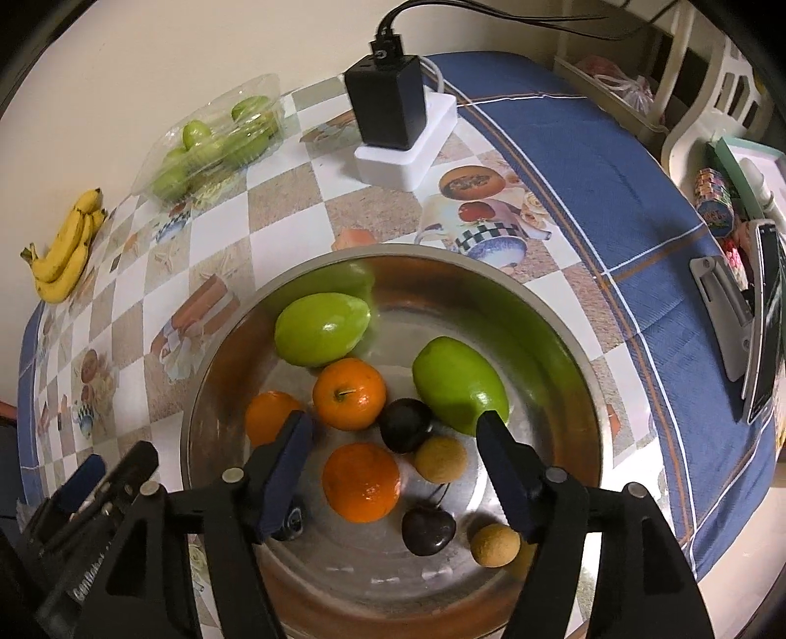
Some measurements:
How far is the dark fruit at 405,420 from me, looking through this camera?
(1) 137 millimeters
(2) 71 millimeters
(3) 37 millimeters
(1)

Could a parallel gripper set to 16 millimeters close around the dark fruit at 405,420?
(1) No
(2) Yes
(1)

